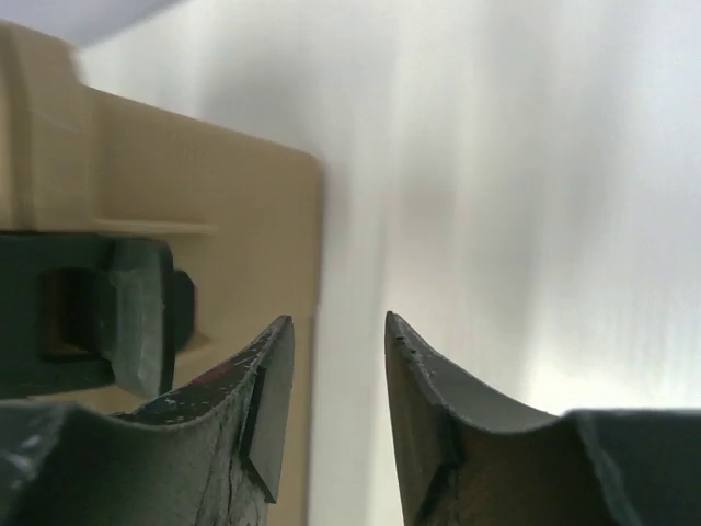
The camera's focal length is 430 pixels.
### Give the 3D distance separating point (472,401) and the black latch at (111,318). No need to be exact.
About 115 millimetres apart.

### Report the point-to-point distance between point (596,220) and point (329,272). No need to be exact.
157 millimetres

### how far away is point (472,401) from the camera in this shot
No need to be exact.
Estimated at 78 millimetres.

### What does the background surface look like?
It is a pale, whitish surface with soft, blurry streaks.

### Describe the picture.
Two dark gripper fingers reach toward a tan plastic case with a dark green-black latch, against a pale, blurry surface.

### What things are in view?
Tan case, dark latch, gripper fingers, pale surface

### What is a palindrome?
It is a word or phrase that reads the same forwards and backwards.

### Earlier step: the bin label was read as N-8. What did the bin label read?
N-8

